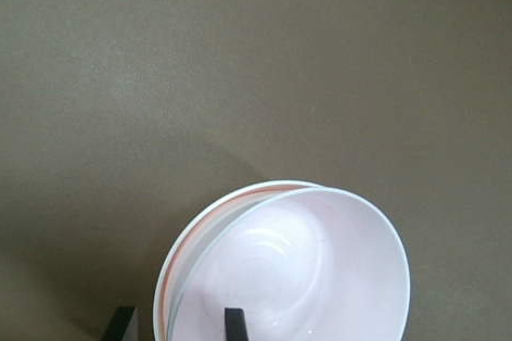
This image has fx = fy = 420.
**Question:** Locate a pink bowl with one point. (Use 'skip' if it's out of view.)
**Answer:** [290, 288]

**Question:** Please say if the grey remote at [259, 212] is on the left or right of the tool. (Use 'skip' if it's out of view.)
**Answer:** skip

